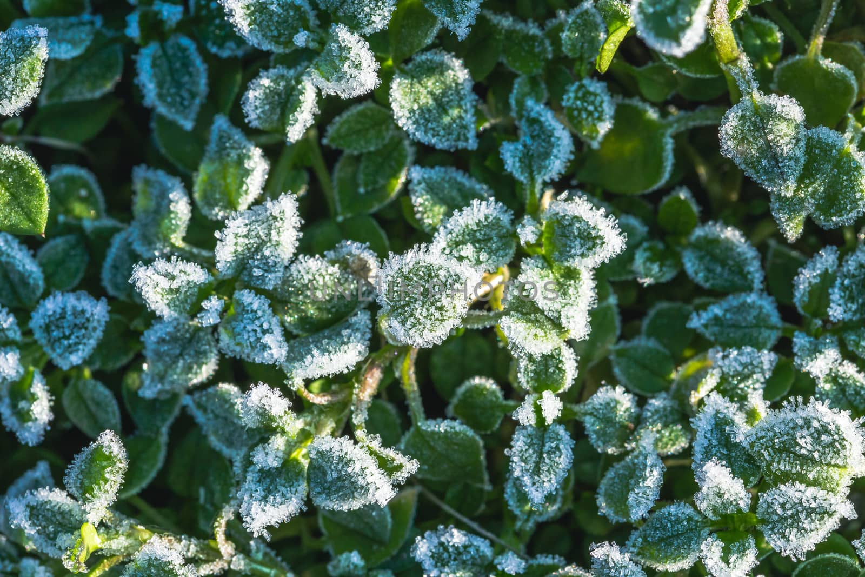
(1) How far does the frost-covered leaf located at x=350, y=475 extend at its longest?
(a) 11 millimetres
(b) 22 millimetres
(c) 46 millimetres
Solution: a
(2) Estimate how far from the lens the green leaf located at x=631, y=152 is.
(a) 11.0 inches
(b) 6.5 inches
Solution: b
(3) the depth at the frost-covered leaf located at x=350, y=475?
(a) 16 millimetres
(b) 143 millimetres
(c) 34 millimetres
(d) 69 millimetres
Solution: b
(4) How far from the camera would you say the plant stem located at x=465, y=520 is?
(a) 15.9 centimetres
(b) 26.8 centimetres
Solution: a
